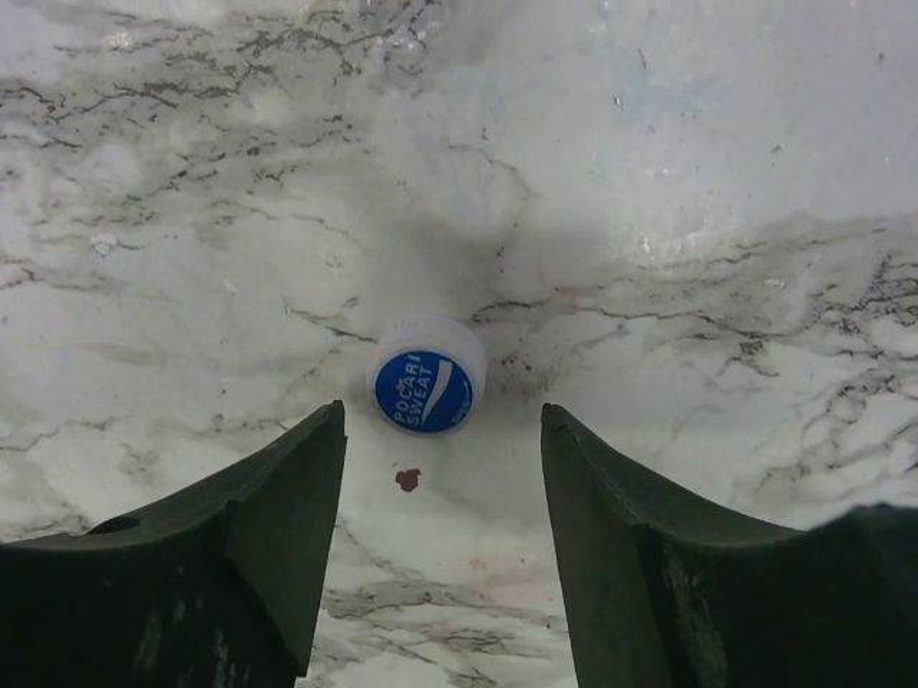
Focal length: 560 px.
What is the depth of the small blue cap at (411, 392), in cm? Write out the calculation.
True size ~ 2.5 cm
Edges: (375, 392), (472, 392)
Size in pixels = 472 - 375 = 97 px
Depth = focal length * true size / size in pixels = 560 * 2.5 / 97 = 14.4 cm
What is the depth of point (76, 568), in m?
0.05
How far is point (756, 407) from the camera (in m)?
0.15
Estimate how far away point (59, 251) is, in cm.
14.7
